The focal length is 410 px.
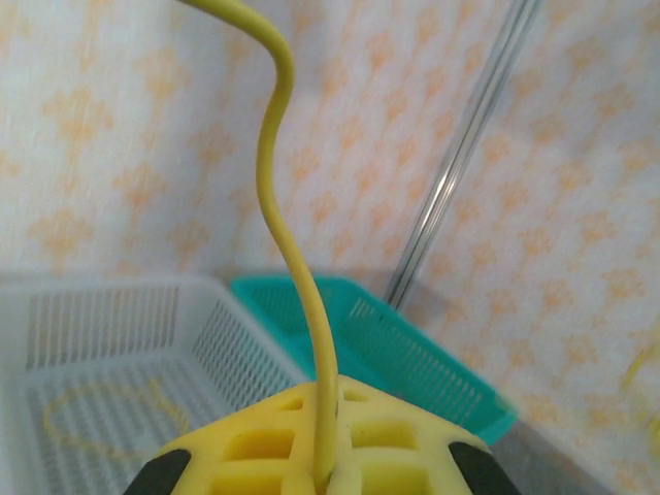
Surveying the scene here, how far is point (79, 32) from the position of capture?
1.179 feet

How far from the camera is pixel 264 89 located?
0.495 m

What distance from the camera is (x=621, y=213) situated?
613mm

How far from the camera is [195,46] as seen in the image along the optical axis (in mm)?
424

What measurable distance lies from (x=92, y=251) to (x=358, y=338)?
1.388 feet

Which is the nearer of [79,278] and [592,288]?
[79,278]

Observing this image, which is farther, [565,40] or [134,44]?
[565,40]

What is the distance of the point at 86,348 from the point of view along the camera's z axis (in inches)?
18.35

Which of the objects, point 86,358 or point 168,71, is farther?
point 86,358

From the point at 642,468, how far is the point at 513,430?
172 millimetres

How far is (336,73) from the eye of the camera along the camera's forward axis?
0.549 metres

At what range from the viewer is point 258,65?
1.563 ft

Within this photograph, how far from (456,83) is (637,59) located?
0.852 feet

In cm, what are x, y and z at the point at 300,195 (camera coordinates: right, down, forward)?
(-3.7, -8.0, 61.2)

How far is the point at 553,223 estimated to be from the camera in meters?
0.680

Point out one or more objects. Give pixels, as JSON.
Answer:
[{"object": "yellow cable", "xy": [274, 210]}]

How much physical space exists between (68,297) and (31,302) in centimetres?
3.4

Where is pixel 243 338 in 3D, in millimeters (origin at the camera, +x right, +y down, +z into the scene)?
(-98, 109, 488)
